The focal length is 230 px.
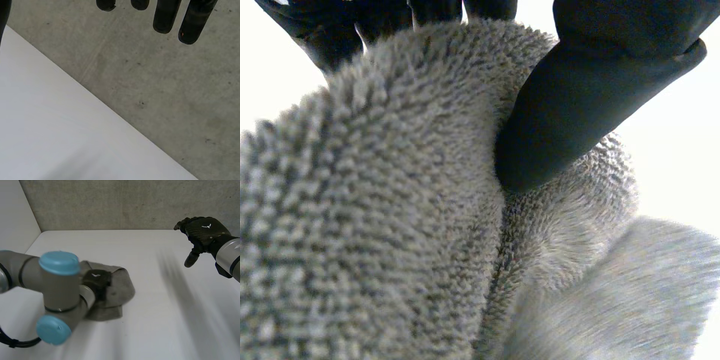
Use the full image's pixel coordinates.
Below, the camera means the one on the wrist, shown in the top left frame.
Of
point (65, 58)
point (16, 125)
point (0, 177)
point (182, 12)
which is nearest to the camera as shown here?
point (0, 177)

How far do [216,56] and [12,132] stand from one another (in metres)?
0.516

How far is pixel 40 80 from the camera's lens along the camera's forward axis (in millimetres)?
620

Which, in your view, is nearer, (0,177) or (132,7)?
(0,177)

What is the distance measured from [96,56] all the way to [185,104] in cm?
30.0

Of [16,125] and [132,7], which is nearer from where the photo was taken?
[16,125]

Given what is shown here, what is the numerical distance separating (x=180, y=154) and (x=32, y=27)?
64.3 cm

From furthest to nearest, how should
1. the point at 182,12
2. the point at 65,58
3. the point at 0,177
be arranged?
the point at 65,58 > the point at 182,12 > the point at 0,177

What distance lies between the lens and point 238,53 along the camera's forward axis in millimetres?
592

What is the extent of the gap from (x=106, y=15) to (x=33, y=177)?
19.95 inches

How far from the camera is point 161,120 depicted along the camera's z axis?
67.9cm

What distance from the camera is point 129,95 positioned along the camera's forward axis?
27.64 inches

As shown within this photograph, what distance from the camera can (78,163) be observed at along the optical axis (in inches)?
17.54

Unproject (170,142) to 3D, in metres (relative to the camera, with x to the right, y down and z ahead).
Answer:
(0.146, 0.153, 0.679)

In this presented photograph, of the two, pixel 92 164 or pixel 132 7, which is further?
pixel 132 7

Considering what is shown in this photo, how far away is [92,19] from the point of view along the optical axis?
70.7 cm

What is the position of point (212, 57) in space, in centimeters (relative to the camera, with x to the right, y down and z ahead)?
(23.7, -8.4, 61.2)

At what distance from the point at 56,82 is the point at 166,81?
0.316 meters

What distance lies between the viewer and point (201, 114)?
0.641 metres

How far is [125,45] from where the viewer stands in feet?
2.246

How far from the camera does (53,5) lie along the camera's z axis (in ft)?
2.452

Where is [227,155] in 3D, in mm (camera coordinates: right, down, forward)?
(283, 175, 633)

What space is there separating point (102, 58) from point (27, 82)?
0.246 meters
